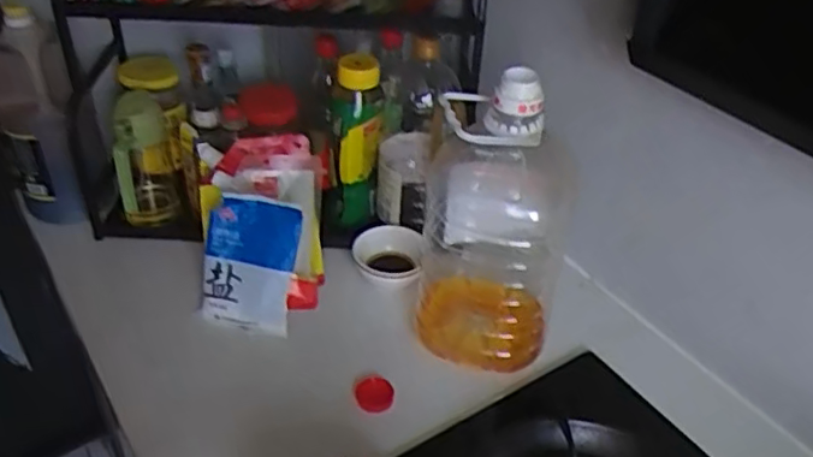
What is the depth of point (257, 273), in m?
0.873
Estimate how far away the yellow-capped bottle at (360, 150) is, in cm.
100.3
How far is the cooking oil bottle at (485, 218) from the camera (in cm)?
79.1
